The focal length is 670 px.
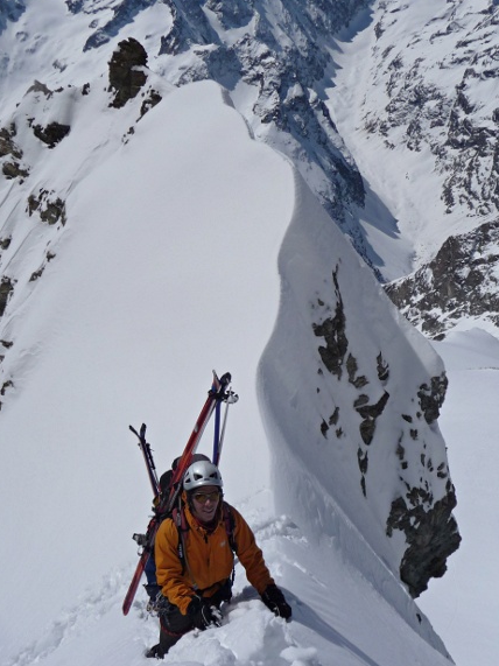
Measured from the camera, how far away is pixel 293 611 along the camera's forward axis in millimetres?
8034

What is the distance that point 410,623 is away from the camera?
47.8ft

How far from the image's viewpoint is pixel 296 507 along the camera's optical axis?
40.4 feet

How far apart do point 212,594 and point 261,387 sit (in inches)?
299

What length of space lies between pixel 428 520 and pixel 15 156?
3315 centimetres

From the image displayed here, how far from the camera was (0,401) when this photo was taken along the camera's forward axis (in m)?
22.5

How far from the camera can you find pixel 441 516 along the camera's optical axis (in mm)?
21611

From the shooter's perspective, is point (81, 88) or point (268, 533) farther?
point (81, 88)

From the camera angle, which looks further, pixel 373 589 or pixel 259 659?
pixel 373 589

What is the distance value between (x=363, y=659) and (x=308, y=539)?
141 inches

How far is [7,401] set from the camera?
2229cm

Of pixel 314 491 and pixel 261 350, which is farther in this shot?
pixel 261 350

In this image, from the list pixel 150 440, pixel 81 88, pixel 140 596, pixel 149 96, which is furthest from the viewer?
pixel 81 88

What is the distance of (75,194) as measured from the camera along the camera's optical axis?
31728mm

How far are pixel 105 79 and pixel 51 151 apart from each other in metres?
5.34

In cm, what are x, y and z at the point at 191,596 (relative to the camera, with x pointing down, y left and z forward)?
(282, 62, 720)

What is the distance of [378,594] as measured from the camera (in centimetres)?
1270

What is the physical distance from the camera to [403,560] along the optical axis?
66.7 ft

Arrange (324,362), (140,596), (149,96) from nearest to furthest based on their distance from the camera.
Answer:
(140,596)
(324,362)
(149,96)

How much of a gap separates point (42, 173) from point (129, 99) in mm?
6698

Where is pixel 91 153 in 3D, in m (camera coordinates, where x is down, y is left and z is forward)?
(-9.45, 8.30, 34.97)

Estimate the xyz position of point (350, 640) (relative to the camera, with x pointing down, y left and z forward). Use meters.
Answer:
(3.95, -1.30, 8.60)

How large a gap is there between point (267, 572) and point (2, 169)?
39436mm
